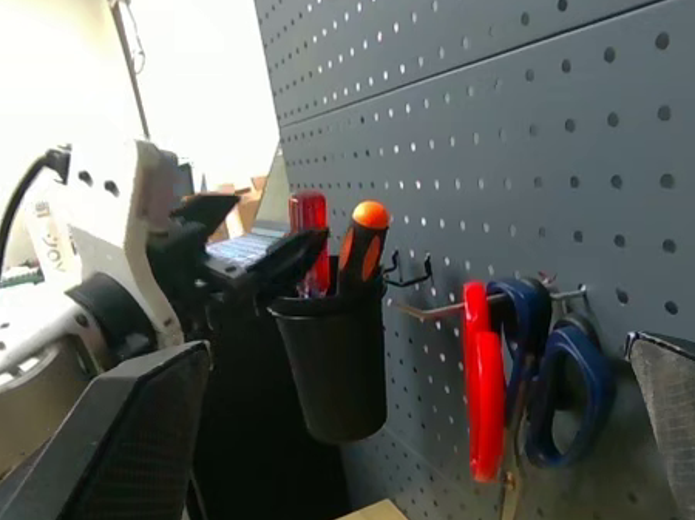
Prompt: Measure the width of the red-handled screwdriver @ (362,249) from the image.
Response: Around 1.0 inches across.

Prompt: wondering how long the red-handled screwdriver @ (362,249) is
Response: around 2.2 inches

Prompt: how far away is the red-handled screwdriver @ (362,249) from the camera in this shot
Response: Roughly 14.5 inches.

